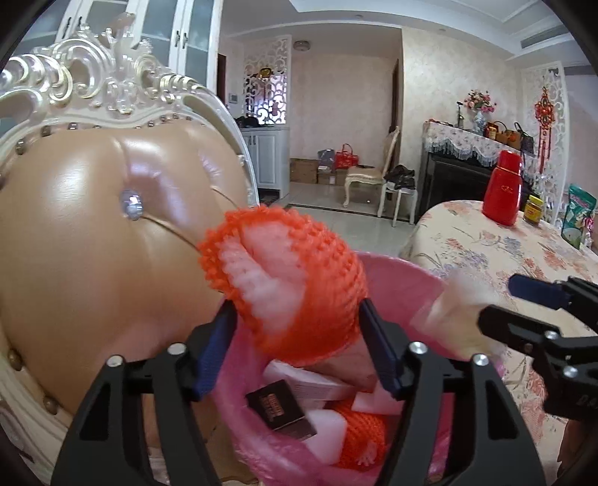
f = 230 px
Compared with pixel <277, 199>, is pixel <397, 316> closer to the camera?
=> Yes
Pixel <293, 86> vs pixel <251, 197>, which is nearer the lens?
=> Pixel <251, 197>
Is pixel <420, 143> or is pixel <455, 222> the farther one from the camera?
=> Pixel <420, 143>
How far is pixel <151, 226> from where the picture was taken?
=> Roughly 0.151 m
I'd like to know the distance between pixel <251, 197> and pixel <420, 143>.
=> Roughly 2.617 m
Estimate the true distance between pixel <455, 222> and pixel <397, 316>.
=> Roughly 0.391 m
